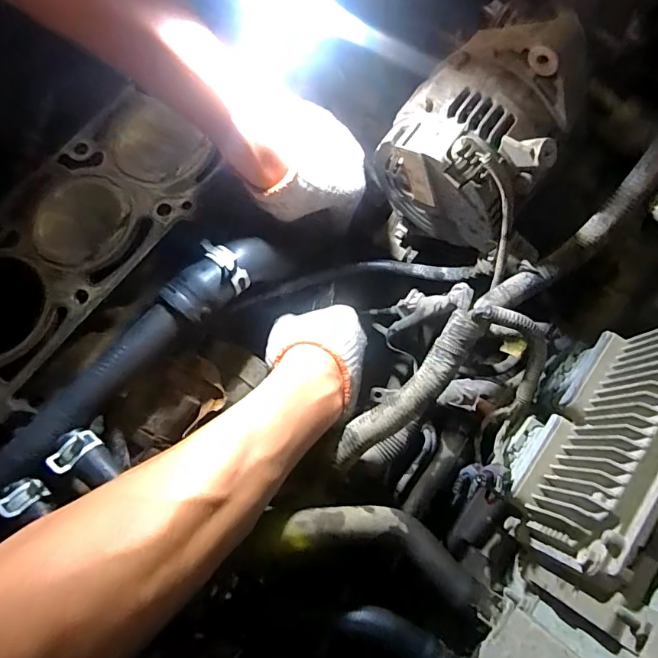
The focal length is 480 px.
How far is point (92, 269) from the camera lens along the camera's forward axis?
1.267 ft

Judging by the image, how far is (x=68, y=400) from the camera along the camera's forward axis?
367mm

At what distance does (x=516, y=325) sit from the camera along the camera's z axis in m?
0.348

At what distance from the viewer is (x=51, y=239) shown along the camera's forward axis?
15.51 inches

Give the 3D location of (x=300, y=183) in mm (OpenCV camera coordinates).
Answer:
(-22, -118, 383)

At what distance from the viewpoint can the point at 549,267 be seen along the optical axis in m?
0.360

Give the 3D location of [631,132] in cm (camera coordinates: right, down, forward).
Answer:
(28.8, -18.7, 42.9)

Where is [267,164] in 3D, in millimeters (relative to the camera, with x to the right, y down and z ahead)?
(-46, -126, 363)

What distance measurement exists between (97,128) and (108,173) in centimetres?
5.1

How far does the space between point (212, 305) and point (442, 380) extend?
19.2cm

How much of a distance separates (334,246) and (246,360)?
14.2 centimetres

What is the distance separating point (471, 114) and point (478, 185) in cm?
5.7

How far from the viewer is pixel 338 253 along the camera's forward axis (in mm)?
479

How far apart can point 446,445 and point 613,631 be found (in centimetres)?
38.9

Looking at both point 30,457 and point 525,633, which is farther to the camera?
point 30,457

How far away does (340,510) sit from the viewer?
35.4cm

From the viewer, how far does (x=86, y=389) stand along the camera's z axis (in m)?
0.370

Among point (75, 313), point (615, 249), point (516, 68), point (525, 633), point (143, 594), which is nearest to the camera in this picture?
point (143, 594)

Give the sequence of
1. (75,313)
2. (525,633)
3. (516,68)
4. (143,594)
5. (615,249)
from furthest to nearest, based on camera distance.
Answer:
(615,249), (75,313), (516,68), (525,633), (143,594)

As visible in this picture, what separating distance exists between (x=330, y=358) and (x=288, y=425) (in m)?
0.083

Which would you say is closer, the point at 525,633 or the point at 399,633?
the point at 525,633

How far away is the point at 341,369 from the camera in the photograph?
398 mm

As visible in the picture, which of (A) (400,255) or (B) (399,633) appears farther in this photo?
(A) (400,255)
